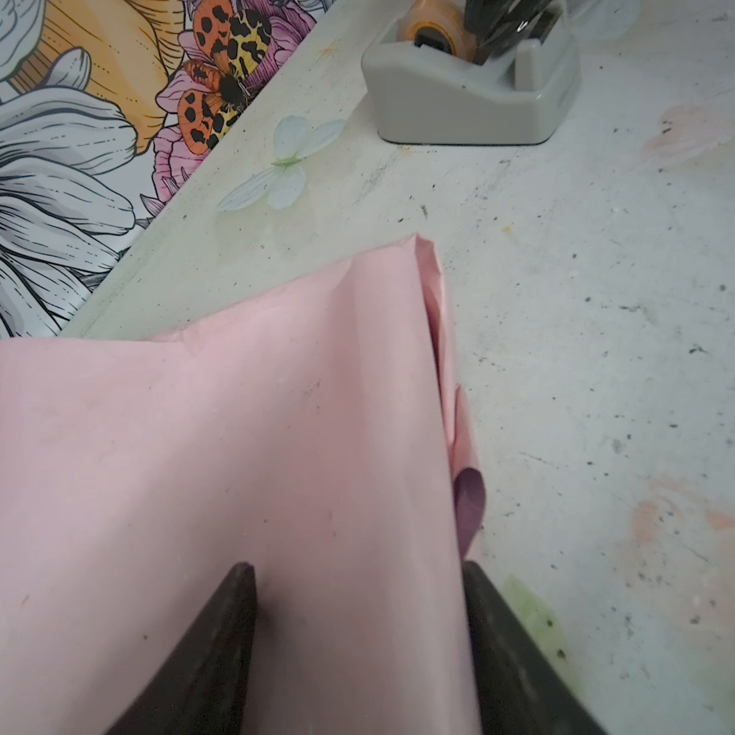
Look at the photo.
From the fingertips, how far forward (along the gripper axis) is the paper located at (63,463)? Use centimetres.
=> 3.8 cm
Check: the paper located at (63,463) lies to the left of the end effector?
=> yes
